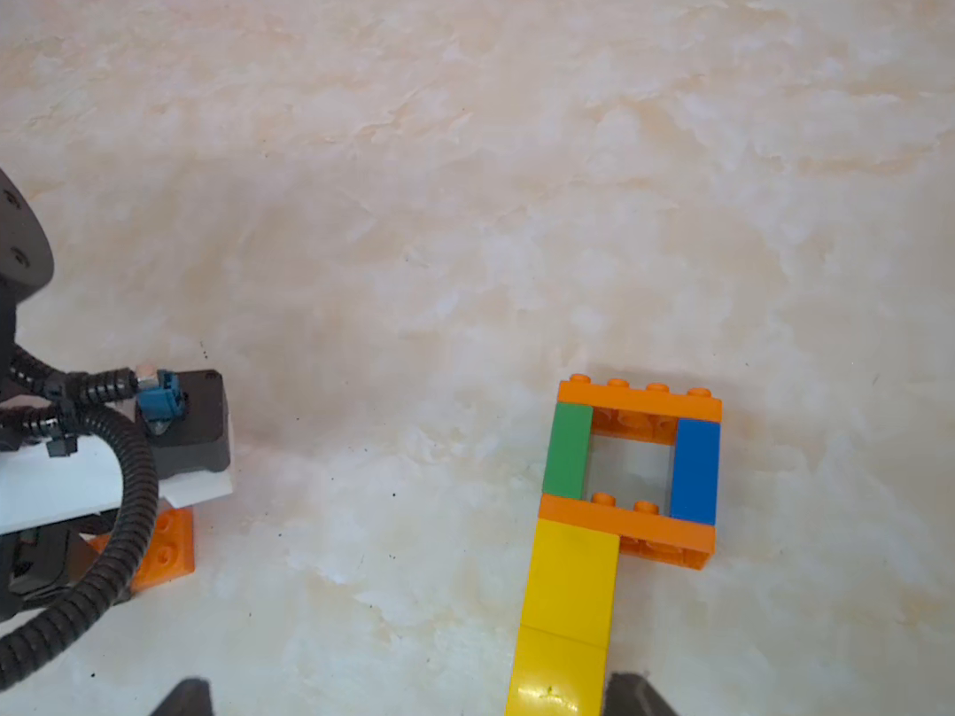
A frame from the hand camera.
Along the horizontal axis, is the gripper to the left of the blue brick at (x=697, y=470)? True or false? True
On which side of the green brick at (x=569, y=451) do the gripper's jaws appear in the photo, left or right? Left
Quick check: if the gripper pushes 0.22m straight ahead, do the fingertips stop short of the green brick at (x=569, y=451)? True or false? False
